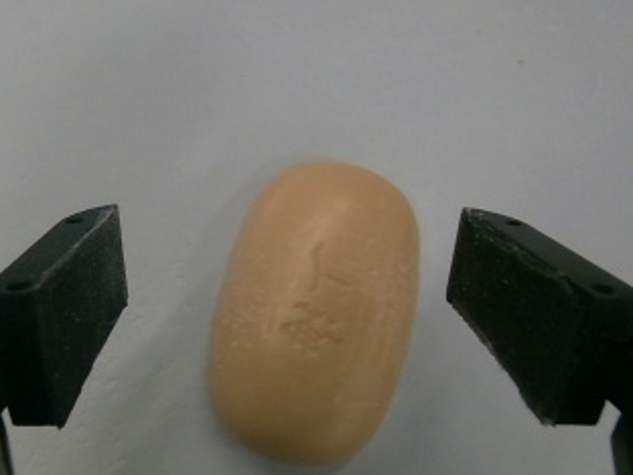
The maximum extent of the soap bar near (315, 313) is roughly 9 cm.
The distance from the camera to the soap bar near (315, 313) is 12 cm.
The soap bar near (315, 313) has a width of 6 cm.
